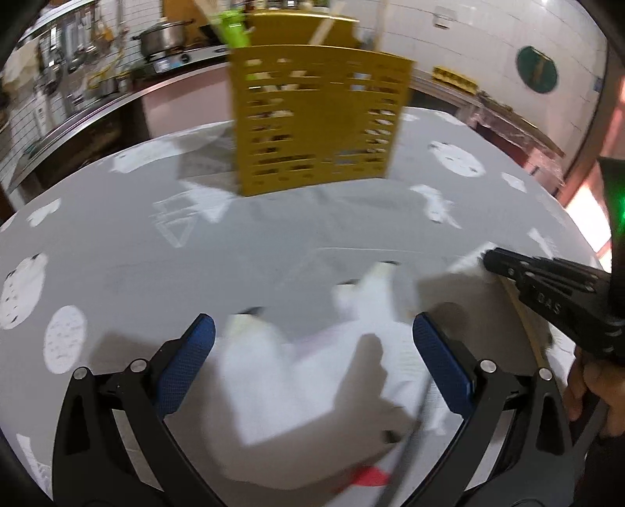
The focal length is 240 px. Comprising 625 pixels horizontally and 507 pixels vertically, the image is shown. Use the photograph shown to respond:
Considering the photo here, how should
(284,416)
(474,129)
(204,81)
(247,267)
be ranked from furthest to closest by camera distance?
(474,129) → (204,81) → (247,267) → (284,416)

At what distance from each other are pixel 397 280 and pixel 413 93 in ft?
4.02

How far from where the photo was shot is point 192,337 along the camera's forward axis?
0.282ft

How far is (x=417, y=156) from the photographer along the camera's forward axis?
0.917 ft

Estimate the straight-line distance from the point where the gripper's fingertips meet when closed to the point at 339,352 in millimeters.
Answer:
29

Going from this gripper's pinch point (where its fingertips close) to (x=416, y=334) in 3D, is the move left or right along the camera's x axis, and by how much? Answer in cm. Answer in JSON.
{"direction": "right", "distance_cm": 5.1}

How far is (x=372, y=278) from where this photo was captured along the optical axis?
161mm

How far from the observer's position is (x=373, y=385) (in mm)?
116

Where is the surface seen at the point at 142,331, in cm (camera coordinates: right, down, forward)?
(-10.9, 5.3, 12.0)

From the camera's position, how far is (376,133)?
199mm

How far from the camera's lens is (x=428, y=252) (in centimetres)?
18.0

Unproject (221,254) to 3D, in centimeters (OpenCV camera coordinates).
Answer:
(-6.5, 0.4, 16.4)

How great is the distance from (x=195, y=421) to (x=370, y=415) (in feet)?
0.31

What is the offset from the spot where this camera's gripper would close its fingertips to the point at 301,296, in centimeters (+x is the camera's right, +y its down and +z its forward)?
(-0.7, -0.4, 1.9)

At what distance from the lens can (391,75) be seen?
0.505 feet

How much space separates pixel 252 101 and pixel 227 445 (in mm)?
213

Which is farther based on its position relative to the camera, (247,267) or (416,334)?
(247,267)

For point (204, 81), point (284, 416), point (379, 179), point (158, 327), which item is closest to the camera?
point (284, 416)

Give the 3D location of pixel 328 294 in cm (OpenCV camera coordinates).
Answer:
(1.0, 2.9, 15.1)

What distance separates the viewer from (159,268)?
15.0cm

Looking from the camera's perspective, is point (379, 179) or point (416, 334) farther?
point (379, 179)

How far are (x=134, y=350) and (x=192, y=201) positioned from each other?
0.442 ft

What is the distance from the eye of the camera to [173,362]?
6.9 cm

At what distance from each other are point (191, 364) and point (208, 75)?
47.24 inches

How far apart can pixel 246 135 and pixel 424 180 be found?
0.20m

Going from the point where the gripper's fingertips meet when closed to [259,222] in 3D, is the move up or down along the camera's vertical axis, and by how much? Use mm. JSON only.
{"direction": "up", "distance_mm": 55}

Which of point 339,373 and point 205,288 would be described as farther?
point 205,288
